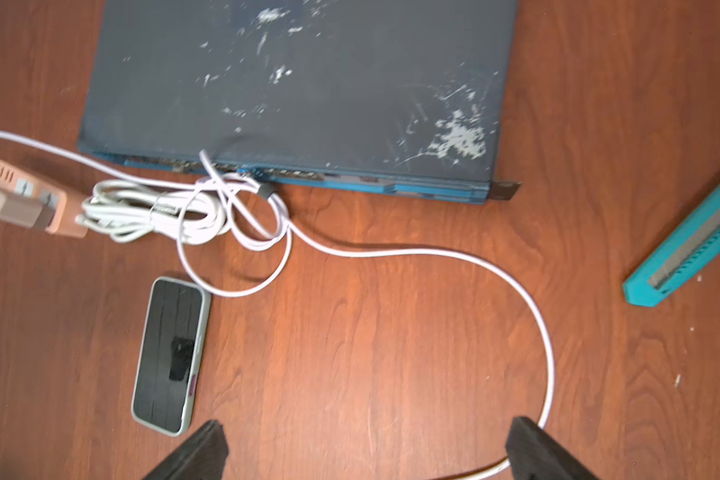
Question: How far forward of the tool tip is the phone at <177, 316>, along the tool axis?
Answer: Approx. 20.5 cm.

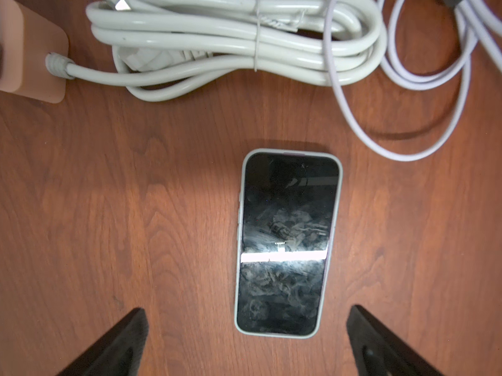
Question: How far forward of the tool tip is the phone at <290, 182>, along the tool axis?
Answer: Approx. 8.3 cm.

